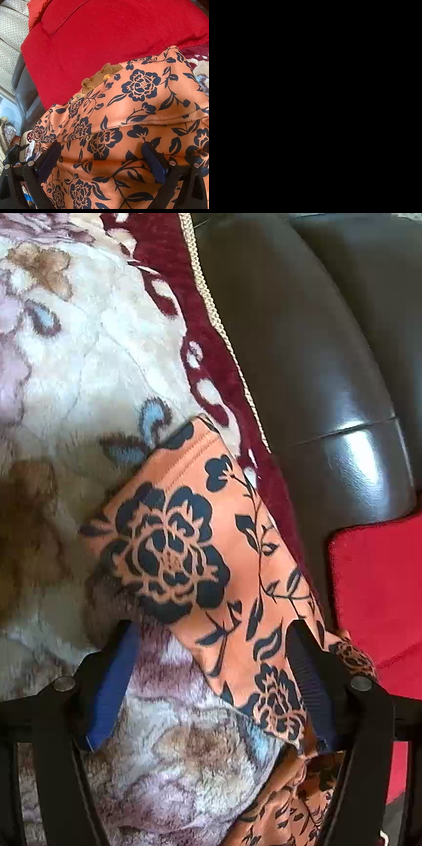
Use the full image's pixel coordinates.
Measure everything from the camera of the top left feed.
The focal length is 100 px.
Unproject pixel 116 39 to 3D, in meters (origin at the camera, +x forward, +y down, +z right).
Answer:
(0.240, -0.189, 0.037)

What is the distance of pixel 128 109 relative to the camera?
0.142 meters

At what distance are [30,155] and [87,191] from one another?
1.836ft

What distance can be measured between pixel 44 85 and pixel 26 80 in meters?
0.248

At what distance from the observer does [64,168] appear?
156 mm

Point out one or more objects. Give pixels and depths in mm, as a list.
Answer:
- big red cushion (107, 35): 246 mm

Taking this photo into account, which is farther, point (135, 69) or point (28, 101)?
point (28, 101)

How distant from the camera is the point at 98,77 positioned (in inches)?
11.61

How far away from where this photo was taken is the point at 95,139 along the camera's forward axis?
0.151 m

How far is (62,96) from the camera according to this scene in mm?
389

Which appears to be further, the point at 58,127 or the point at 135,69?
the point at 58,127

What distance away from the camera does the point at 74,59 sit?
12.45 inches

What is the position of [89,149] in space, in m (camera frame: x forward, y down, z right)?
(0.152, 0.075, -0.025)

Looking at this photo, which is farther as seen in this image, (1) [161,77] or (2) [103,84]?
(2) [103,84]

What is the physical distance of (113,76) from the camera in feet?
0.699

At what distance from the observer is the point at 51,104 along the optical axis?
1.377ft

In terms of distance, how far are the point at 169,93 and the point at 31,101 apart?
29.26 inches

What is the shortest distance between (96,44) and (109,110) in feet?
0.753
